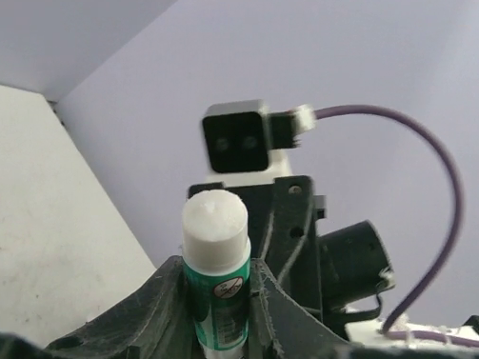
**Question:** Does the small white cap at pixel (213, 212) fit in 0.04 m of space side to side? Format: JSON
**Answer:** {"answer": true}

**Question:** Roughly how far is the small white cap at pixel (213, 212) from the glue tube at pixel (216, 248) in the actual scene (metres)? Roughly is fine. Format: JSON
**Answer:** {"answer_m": 0.01}

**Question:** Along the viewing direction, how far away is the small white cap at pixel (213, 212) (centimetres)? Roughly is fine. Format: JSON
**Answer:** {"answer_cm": 10}

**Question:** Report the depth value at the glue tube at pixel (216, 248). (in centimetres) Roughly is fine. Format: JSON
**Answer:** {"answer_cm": 11}

